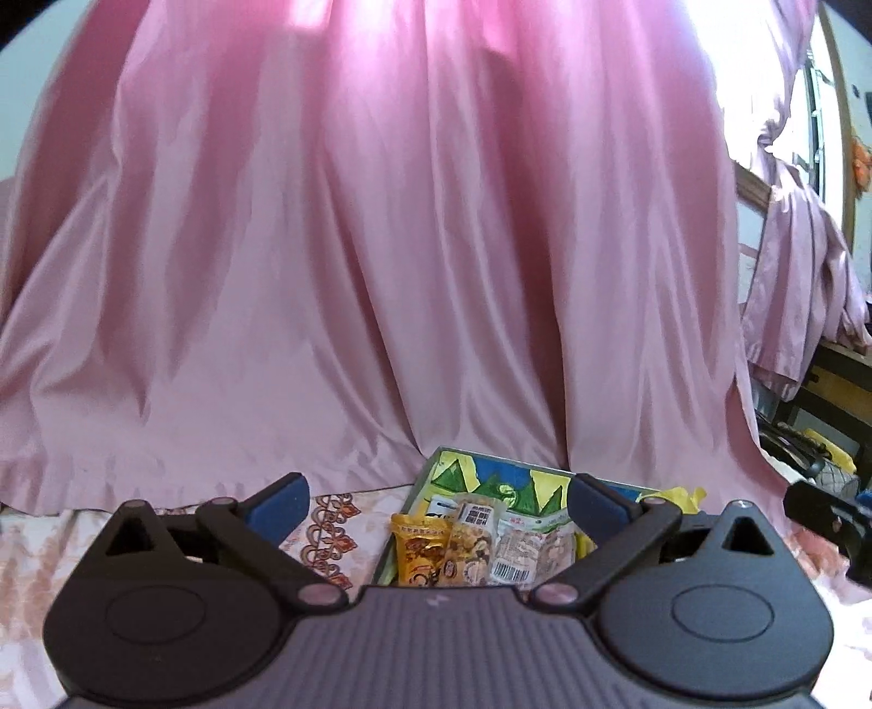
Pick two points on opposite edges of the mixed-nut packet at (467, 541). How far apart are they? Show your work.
Physical size ~ 4.1 cm
Endpoints: (448, 538), (496, 547)
Apparent size = sqrt((496 - 448)**2 + (547 - 538)**2) = 49 px
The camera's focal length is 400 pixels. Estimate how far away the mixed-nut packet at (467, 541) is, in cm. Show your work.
Distance = focal length * physical size / apparent size = 400 * 4.1 / 49 = 33.5 cm
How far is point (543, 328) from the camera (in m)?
0.524
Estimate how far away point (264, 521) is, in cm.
10.2
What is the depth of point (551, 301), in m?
0.503
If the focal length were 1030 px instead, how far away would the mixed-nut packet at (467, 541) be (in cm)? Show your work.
Distance = focal length * physical size / apparent size = 1030 * 4.1 / 49 = 86.2 cm
